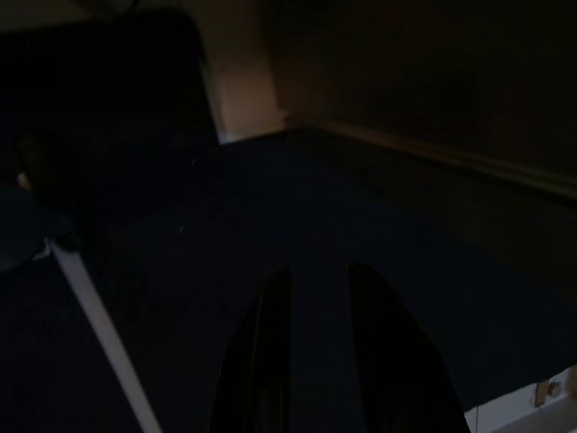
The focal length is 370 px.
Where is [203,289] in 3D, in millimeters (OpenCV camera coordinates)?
(-156, 147, 666)

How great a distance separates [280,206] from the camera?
0.67 m

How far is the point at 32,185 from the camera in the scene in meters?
0.55

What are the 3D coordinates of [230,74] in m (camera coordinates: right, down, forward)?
(-0.096, -0.221, 0.602)

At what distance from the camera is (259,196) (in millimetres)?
658

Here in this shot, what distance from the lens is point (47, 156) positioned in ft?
1.79

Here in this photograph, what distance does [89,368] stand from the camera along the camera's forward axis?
0.65 m

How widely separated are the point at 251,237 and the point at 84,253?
0.28 m

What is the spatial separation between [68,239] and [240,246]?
10.95 inches

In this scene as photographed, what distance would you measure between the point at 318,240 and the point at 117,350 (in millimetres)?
417

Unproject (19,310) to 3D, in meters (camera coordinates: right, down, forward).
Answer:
(-0.441, 0.168, 0.595)

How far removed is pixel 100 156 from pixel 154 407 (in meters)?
0.49

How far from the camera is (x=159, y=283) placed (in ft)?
2.13

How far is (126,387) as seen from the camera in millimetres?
683

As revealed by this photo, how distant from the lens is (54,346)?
626 millimetres

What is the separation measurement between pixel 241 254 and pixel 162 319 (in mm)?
186

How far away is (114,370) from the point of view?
2.189ft
